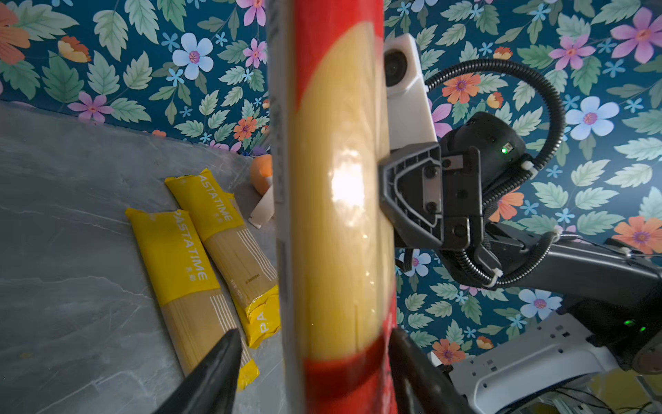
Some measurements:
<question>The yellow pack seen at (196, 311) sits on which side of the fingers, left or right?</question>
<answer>Left.</answer>
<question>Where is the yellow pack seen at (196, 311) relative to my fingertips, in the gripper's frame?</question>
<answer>Left: 15.3 cm, down: 15.5 cm, forward: 15.2 cm.</answer>
